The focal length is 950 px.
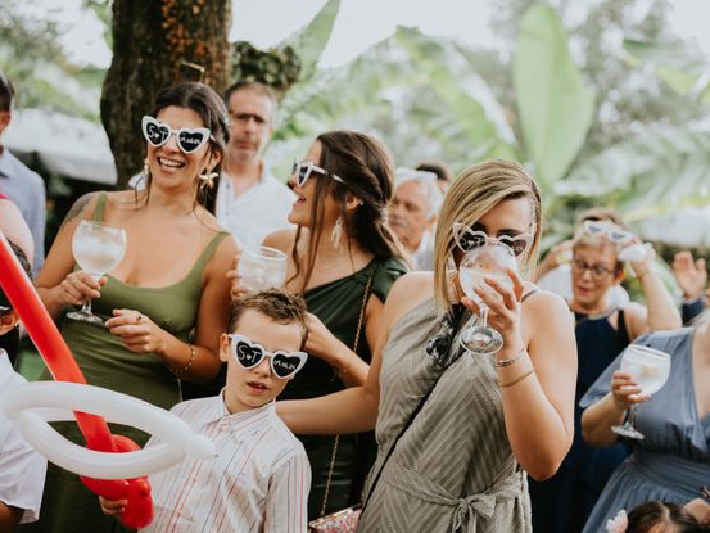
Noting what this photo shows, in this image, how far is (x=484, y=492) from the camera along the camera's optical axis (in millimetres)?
2793

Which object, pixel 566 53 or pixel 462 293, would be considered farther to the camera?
pixel 566 53

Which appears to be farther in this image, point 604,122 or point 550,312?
point 604,122

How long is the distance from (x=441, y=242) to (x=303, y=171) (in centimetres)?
119

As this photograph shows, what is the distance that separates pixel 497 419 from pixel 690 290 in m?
3.67

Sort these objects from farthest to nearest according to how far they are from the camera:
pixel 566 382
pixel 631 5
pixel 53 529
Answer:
pixel 631 5 > pixel 53 529 > pixel 566 382

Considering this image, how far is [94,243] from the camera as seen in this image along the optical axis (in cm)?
341

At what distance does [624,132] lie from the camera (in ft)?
86.3

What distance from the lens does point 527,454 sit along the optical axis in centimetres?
261

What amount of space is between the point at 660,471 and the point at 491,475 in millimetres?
1634

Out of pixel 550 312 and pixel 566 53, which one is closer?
pixel 550 312

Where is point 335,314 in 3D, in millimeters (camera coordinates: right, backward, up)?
(-77, -3781, -190)

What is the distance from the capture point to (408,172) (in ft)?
21.3

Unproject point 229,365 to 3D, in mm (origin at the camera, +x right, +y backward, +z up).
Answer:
(-404, -3045, -318)

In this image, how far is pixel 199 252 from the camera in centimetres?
370

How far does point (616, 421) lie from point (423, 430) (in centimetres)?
165

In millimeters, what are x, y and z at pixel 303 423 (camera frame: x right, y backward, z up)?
(-183, -3372, -558)

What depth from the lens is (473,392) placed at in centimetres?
273

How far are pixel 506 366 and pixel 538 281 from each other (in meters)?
5.13

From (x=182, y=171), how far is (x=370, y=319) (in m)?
0.94

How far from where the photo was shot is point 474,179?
9.16 feet

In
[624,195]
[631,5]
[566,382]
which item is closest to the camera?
[566,382]

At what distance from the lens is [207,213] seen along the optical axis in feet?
12.8
